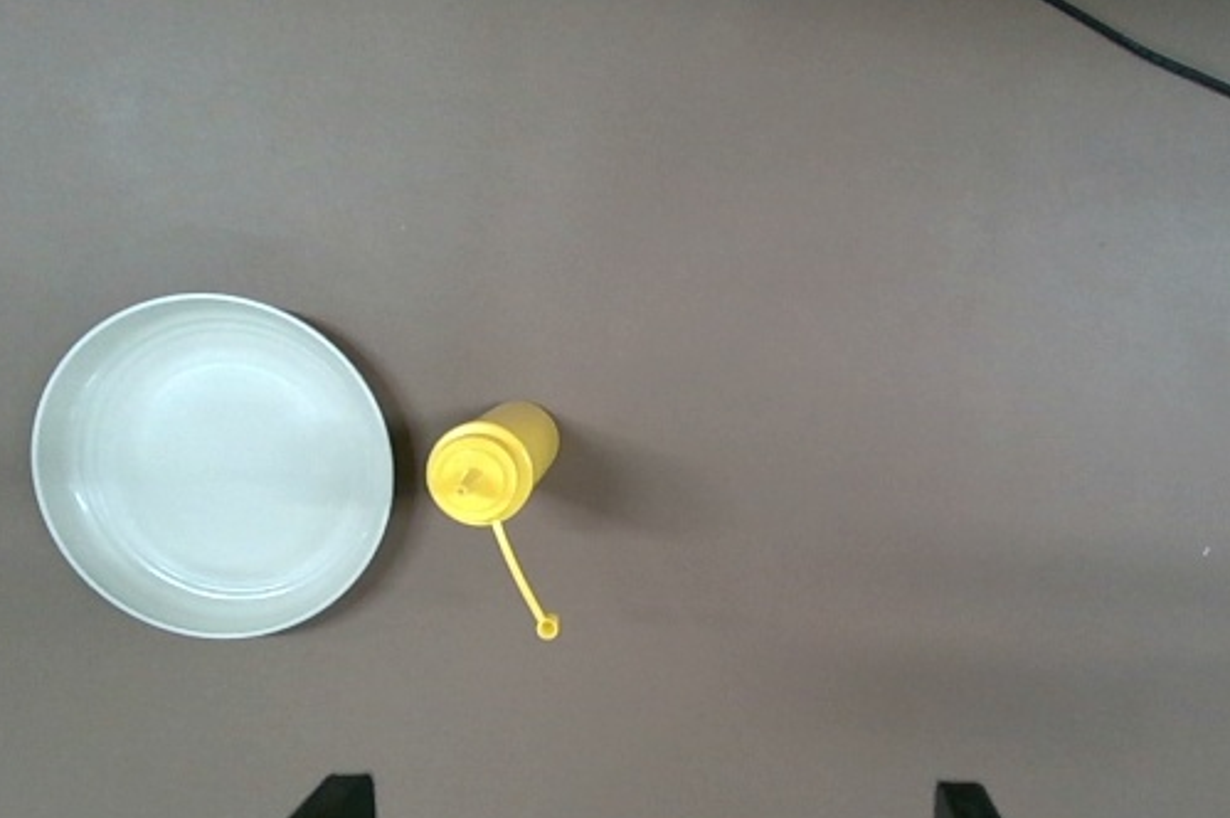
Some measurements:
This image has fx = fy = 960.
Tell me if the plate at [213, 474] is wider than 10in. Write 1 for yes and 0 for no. 0
